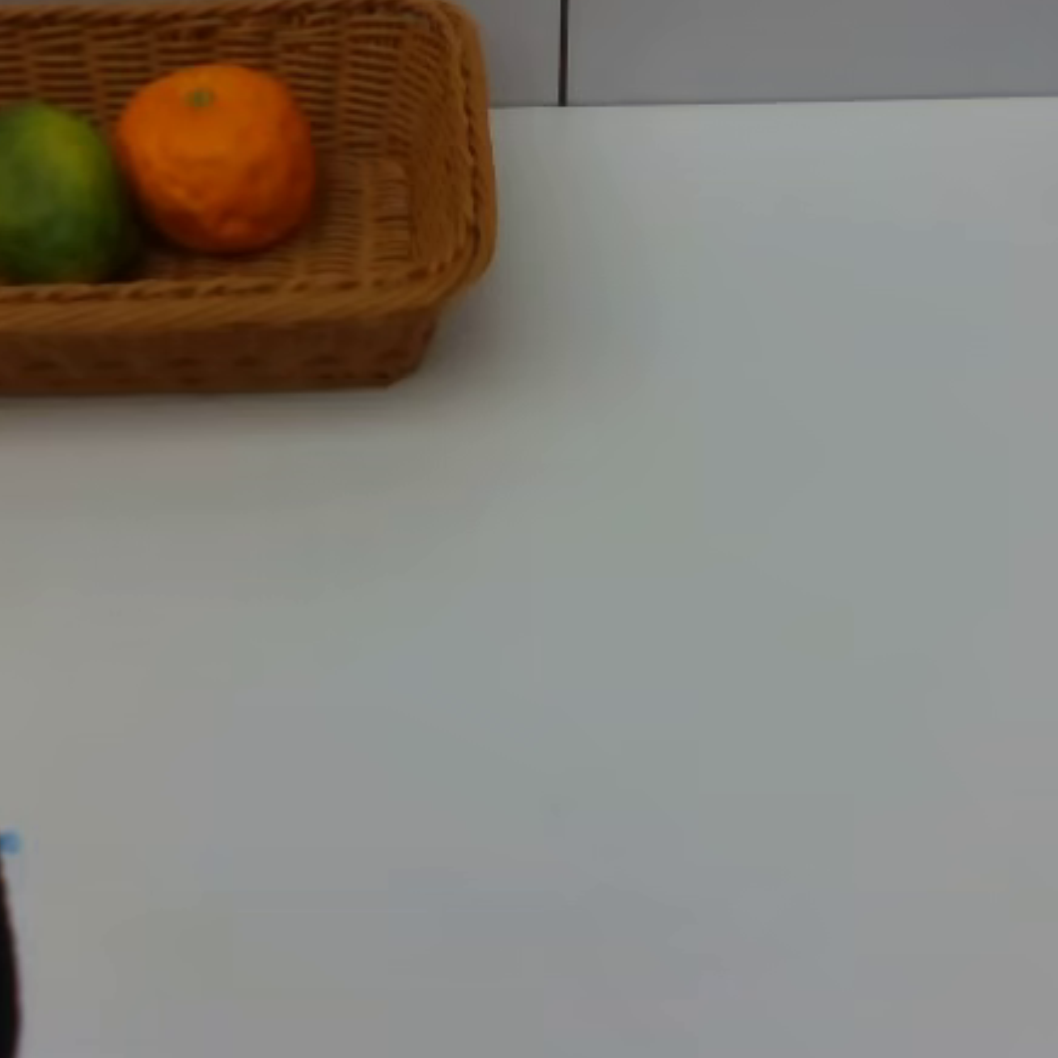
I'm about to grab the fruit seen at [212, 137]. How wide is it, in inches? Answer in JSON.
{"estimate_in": 2.7}
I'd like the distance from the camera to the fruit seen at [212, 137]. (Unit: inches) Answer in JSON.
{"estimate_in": 21.1}
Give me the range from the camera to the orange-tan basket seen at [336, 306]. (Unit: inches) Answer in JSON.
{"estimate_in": 18.7}
